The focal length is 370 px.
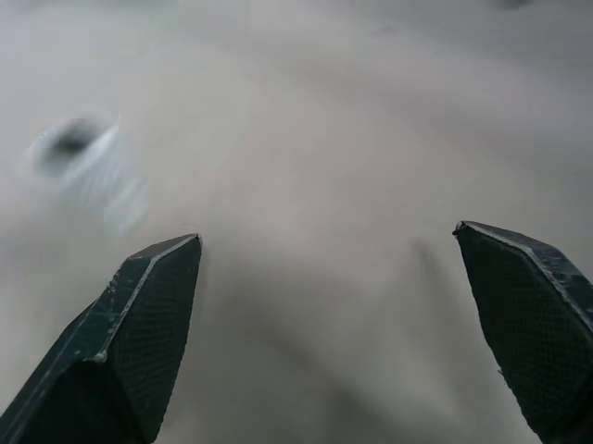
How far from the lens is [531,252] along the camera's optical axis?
2.77 inches

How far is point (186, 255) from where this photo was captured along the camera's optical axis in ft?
0.294

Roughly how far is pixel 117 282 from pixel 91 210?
0.225 feet

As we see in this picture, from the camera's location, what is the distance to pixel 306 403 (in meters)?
0.091

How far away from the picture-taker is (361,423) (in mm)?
89

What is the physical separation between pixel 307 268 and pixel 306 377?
1.28 inches

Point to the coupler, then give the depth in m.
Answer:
[89, 167], 0.131 m

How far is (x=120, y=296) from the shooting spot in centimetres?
6.5

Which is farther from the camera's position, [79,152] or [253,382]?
[79,152]

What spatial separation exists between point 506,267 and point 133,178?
0.119 metres

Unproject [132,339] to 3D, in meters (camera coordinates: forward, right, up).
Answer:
(0.063, -0.028, -0.020)

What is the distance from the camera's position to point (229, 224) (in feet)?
0.404

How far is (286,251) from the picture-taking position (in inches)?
4.62

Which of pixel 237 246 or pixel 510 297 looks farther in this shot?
pixel 237 246

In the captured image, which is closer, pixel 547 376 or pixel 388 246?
pixel 547 376

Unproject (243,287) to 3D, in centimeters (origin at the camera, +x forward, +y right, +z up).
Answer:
(10.9, -1.6, -1.9)

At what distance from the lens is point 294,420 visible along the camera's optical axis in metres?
0.088

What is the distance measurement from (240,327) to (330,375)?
27 mm
